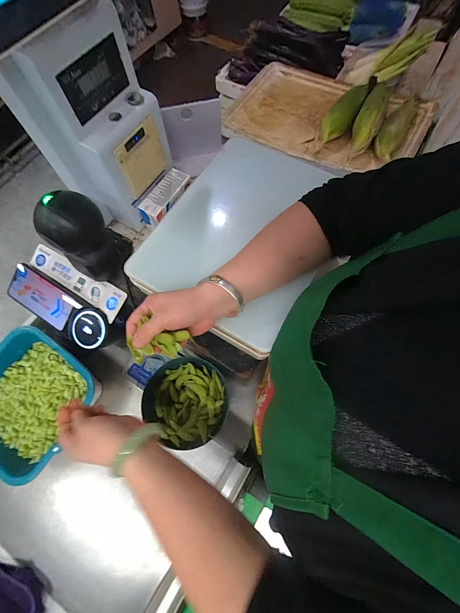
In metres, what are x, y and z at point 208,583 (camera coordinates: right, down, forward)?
(-0.019, 0.250, 0.245)

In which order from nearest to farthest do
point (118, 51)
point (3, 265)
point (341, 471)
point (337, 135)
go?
1. point (341, 471)
2. point (118, 51)
3. point (337, 135)
4. point (3, 265)

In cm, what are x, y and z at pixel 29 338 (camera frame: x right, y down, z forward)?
(-40.2, 6.4, 54.7)

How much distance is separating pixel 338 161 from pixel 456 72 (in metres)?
0.414

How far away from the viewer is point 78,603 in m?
0.495

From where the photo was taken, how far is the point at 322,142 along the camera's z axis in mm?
705

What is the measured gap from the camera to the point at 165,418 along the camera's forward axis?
1.665 feet

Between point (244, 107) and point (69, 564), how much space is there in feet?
3.933

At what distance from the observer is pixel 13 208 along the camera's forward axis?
1.893 m

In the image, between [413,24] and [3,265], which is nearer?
[413,24]

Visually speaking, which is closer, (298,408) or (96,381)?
(298,408)

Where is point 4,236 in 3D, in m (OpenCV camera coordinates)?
(-1.515, -0.473, 1.828)

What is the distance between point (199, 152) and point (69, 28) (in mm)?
343

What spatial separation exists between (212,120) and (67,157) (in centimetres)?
27.7

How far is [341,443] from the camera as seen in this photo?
0.669 feet

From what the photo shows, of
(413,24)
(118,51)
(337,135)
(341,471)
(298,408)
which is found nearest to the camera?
(341,471)

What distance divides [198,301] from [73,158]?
0.991 feet

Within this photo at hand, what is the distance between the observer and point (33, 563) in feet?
1.687

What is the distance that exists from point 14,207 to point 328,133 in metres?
2.132

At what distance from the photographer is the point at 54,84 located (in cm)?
31.7

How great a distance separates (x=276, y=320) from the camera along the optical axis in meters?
0.381

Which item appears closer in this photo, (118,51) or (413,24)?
(118,51)

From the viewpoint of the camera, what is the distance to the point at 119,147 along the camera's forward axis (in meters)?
0.397
